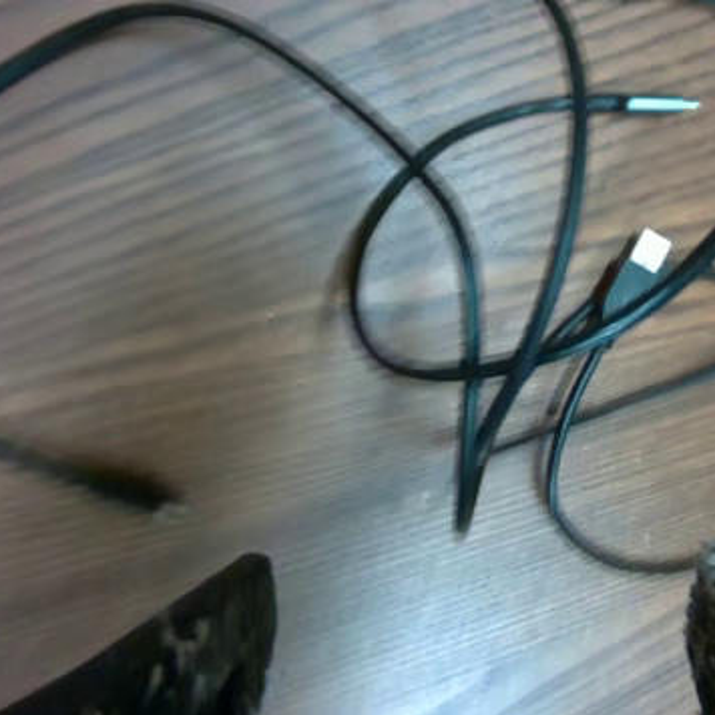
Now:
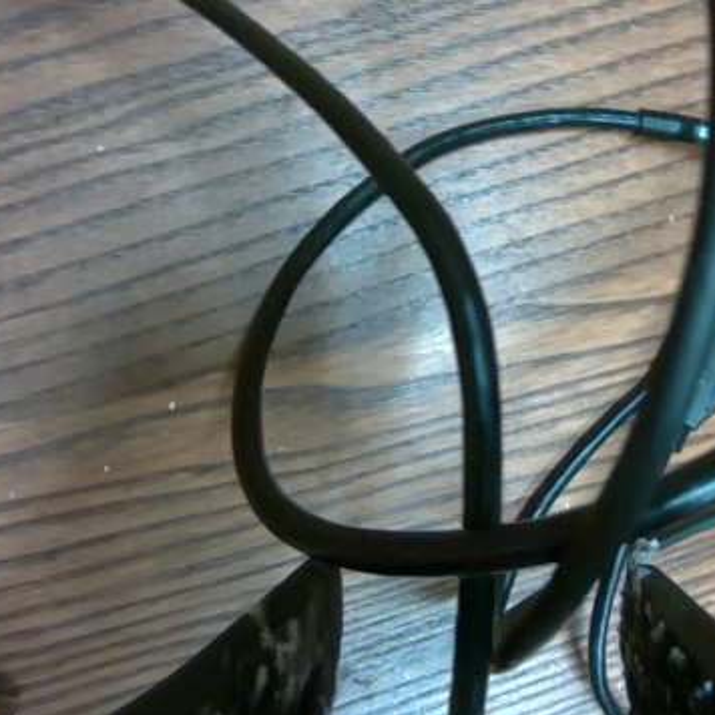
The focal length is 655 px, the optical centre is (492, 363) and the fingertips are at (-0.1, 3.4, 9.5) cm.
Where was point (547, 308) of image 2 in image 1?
[522, 248]
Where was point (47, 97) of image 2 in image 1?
[182, 112]
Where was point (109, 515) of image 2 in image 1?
[233, 387]
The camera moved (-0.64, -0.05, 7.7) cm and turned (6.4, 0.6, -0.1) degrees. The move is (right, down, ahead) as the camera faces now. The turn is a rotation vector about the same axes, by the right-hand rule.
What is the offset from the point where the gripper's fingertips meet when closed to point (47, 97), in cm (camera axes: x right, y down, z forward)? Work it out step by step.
Match in image 1: (182, 112)
Lens distortion: small
Corrected for the turn = (182, 112) rotated by (-6.4, -0.6, 0.1) degrees = (185, 191)
Parallax in x = 185 - 47 = 138 px
Pixels from centre = 185 - 492 = -307 px
Depth = (focal length * move right - pixels from centre * move ahead) / parallax = (655 * (-0.64) - (-307) * 7.7) / 138 = (-419.2 - (-2363.9)) / 138 = 1944.7 / 138 = 14.1 cm
Right of the camera = (x - centre x) * depth / focal length = (47 - 492) * 14.1 / 655 = -9.6 cm
Down from the camera = (y - centre y) * depth / focal length = (97 - 363) * 14.1 / 655 = -5.7 cm
From the fingertips = (right, down, depth) - fingertips = (-9.6, -5.7, 14.1) - (-0.1, 3.4, 9.5) = (-9.5, -9.1, 4.6) cm
Between the fingers? no
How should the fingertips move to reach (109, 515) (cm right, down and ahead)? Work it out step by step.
Match in image 1: (233, 387)
Lens distortion: small
Corrected for the turn = (233, 387) rotated by (-6.4, -0.6, 0.1) degrees = (222, 461)
Parallax in x = 222 - 109 = 113 px
Pixels from centre = 222 - 492 = -270 px
Depth = (focal length * move right - pixels from centre * move ahead) / parallax = (655 * (-0.64) - (-270) * 7.7) / 113 = (-419.2 - (-2079)) / 113 = 1659.8 / 113 = 14.7 cm
Right of the camera = (x - centre x) * depth / focal length = (109 - 492) * 14.7 / 655 = -8.6 cm
Down from the camera = (y - centre y) * depth / focal length = (515 - 363) * 14.7 / 655 = 3.4 cm
From the fingertips = (right, down, depth) - fingertips = (-8.6, 3.4, 14.7) - (-0.1, 3.4, 9.5) = (-8.5, 0.0, 5.2) cm
Between the fingers? no
